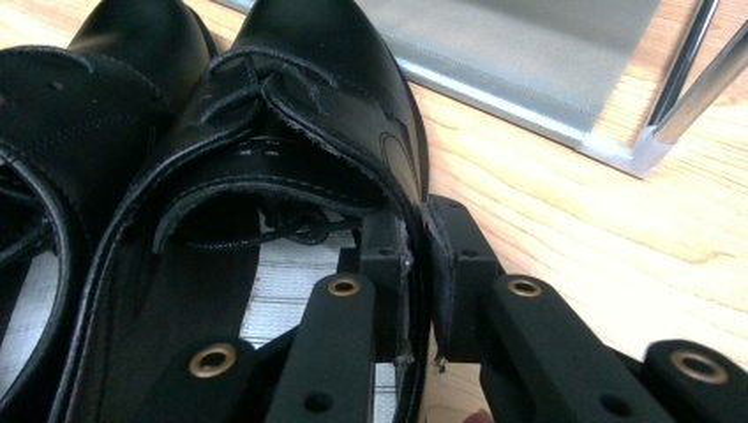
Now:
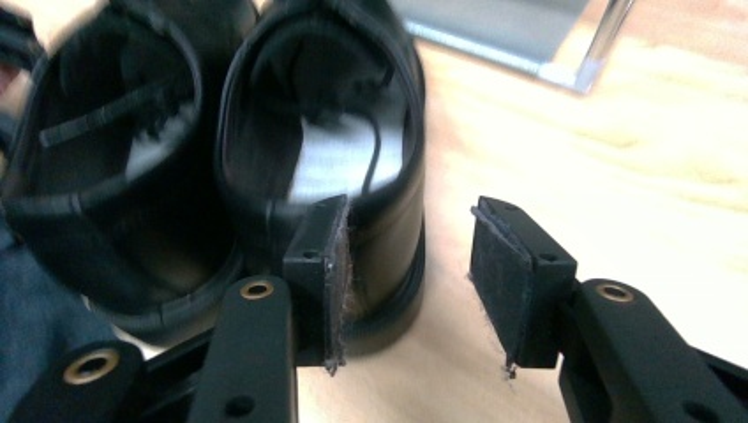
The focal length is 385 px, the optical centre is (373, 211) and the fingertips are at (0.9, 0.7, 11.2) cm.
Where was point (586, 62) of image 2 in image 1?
[650, 140]
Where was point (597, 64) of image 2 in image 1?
[668, 146]
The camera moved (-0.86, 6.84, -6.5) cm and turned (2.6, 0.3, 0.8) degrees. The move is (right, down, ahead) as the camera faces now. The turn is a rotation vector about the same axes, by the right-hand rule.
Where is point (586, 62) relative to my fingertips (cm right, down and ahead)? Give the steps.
Same point in image 1: (650, 140)
Lens distortion: small
Without the rotation = (650, 140) rotated by (-2.6, -0.3, -0.8) degrees = (644, 154)
Parallax in y = 154 − 62 = 92 px
Pixels from centre = 154 − 211 = -57 px
Depth = (focal length × move down − pixels from centre × move ahead) / parallax = (385 × 6.84 − (-57) × (-6.5)) / 92 = (2633.4 − 370.5) / 92 = 2262.9 / 92 = 24.6 cm
Right of the camera ≈ 13.8 cm
Down from the camera ≈ -9.6 cm
Offset = (right, down, depth) − fingertips = (13.8, -9.6, 24.6) − (0.9, 0.7, 11.2) = (12.9, -10.3, 13.4) cm
Is that point where the fingertips would close? no
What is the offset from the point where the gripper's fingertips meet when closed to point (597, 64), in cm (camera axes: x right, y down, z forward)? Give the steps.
Same point in image 1: (668, 146)
Lens distortion: small
Without the rotation = (668, 146) rotated by (-2.6, -0.3, -0.8) degrees = (662, 160)
Parallax in y = 160 − 64 = 96 px
Pixels from centre = 160 − 211 = -51 px
Depth = (focal length × move down − pixels from centre × move ahead) / parallax = (385 × 6.84 − (-51) × (-6.5)) / 96 = (2633.4 − 331.5) / 96 = 2301.9 / 96 = 24.0 cm
Right of the camera ≈ 14.1 cm
Down from the camera ≈ -9.3 cm
Offset = (right, down, depth) − fingertips = (14.1, -9.3, 24.0) − (0.9, 0.7, 11.2) = (13.2, -10.0, 12.8) cm
Is that point where the fingertips would close? no
